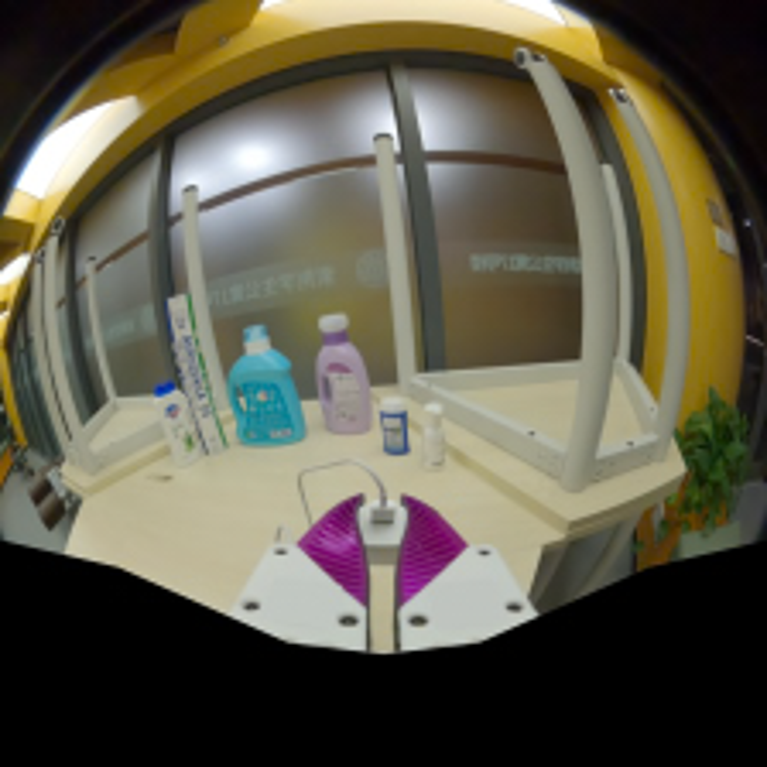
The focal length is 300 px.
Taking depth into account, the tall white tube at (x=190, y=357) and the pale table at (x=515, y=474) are 69.4 centimeters apart.
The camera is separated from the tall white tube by 56.7 centimeters.
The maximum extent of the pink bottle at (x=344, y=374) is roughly 27.3 centimeters.
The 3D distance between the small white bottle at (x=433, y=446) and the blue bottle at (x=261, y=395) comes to 39.0 centimeters.
